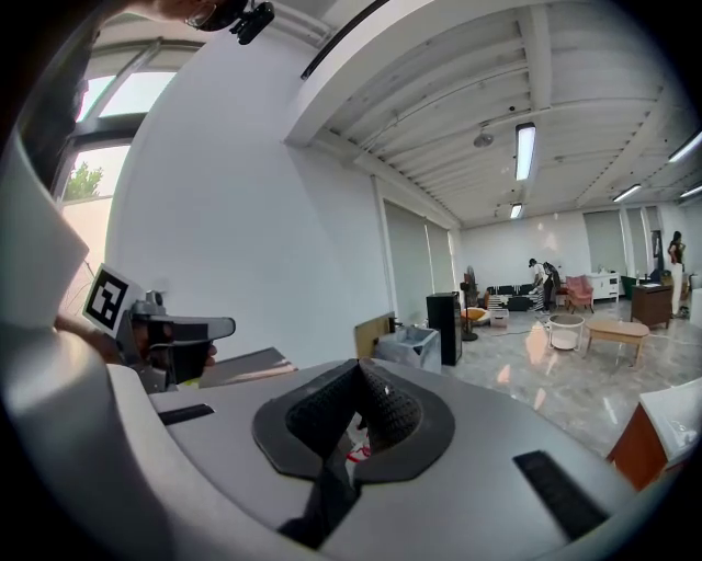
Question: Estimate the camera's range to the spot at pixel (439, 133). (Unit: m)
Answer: 1.37 m

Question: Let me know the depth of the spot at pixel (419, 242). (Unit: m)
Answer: 3.04 m

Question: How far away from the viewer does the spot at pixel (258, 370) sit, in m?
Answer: 0.52 m

